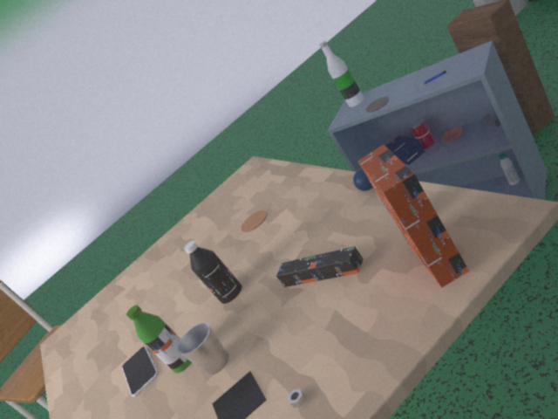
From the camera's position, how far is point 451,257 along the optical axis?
854mm

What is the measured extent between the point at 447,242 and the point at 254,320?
0.47 meters

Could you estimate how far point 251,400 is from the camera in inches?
36.55

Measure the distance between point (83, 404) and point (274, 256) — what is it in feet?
1.95

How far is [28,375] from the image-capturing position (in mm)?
2453

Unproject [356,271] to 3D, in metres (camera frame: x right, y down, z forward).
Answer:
(0.157, 0.125, 1.038)

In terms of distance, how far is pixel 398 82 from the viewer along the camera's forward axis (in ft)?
7.10

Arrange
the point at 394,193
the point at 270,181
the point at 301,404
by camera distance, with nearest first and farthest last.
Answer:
the point at 394,193
the point at 301,404
the point at 270,181

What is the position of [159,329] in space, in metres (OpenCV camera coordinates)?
(-0.255, 0.255, 1.088)

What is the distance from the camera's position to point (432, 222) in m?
0.82

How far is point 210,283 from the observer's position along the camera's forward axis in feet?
3.99

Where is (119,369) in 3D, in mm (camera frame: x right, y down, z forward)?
(-405, 405, 1296)

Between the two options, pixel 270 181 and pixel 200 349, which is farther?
pixel 270 181

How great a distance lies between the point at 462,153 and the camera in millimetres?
2054

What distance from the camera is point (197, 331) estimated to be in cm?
108.1

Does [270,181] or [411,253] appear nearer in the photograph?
[411,253]

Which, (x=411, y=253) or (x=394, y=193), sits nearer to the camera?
(x=394, y=193)

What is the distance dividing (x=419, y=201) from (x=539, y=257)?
1296 millimetres

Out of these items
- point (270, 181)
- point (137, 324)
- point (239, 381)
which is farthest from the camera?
point (270, 181)

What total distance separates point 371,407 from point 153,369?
0.60 meters

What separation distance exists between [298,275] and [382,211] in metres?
0.24

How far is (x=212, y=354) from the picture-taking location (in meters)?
1.03

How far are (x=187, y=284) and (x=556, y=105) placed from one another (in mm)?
2086
